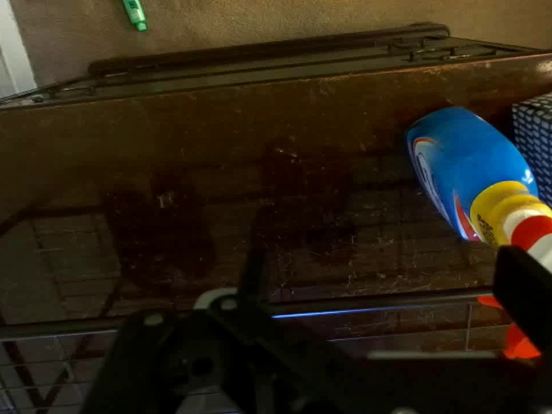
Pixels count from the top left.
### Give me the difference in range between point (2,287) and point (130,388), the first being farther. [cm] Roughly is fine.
Roughly 48 cm

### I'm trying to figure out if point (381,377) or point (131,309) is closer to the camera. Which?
Point (381,377)

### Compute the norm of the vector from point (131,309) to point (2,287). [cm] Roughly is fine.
Roughly 16 cm

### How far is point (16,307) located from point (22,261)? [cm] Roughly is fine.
Roughly 8 cm

